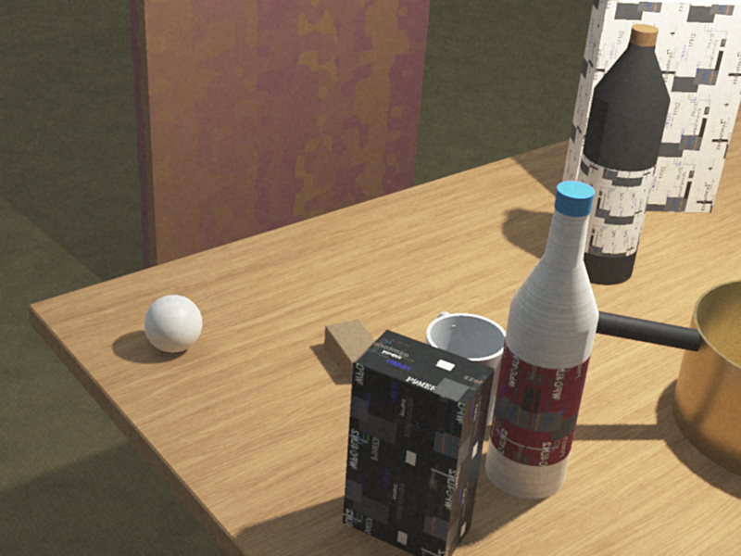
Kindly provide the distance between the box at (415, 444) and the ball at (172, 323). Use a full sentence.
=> Measured in 3D, the distance from the box at (415, 444) to the ball at (172, 323) is 0.357 m.
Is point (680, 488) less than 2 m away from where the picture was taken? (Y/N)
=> Y
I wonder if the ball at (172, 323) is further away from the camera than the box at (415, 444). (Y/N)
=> Y
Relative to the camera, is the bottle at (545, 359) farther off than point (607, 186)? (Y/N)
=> N
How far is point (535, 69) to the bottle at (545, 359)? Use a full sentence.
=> A straight line from point (535, 69) to the bottle at (545, 359) would be 2.969 m long.
